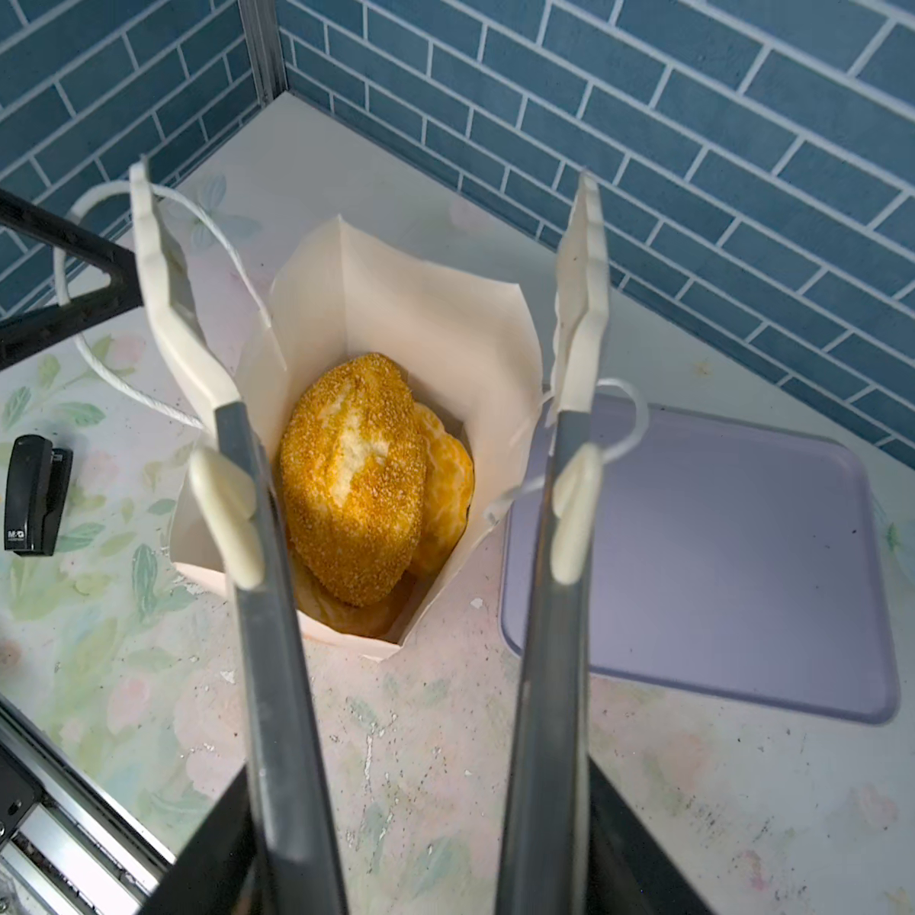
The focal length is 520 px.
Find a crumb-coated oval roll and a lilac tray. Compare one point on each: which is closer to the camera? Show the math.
Crumb-coated oval roll: at (354, 462), depth: about 31.1 cm
Lilac tray: at (735, 563), depth: about 52.3 cm
Comparison: 31.1 < 52.3
Closer to the camera: crumb-coated oval roll
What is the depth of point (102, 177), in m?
0.625
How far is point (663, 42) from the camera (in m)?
0.452
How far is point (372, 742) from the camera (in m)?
0.455
